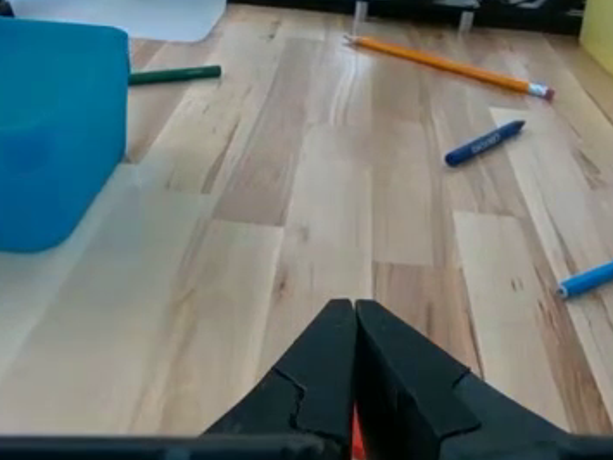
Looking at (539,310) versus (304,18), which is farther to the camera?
(304,18)

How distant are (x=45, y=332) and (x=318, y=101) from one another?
256 millimetres

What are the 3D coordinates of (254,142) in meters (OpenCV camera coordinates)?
(-0.033, -0.055, 0.356)

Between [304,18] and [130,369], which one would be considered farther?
[304,18]

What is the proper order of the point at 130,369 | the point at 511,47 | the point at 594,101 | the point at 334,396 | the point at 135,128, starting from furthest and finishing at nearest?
1. the point at 511,47
2. the point at 594,101
3. the point at 135,128
4. the point at 130,369
5. the point at 334,396

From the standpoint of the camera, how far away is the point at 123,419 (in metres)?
0.196

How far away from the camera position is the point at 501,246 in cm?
28.5

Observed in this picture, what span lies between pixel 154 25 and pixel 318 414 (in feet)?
1.589

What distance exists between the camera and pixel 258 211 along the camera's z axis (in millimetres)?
297

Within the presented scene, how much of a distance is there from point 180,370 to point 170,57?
1.050ft

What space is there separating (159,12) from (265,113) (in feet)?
0.547

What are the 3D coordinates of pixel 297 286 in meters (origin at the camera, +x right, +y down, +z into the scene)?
(-0.004, 0.025, 0.254)

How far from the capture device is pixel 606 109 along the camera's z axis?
429 millimetres

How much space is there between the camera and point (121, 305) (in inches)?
9.39

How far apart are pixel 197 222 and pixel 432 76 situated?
0.265m

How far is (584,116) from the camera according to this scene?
418 mm

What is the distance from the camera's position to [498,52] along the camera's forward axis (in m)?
0.520

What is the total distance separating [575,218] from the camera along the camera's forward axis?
31.0 centimetres

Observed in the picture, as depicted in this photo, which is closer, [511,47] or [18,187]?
[18,187]

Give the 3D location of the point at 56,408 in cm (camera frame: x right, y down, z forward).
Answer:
(-8.9, 6.3, 19.7)

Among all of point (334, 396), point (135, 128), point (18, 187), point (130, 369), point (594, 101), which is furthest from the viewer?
point (594, 101)

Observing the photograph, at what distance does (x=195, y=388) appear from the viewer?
207 mm

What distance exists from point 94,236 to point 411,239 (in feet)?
0.517
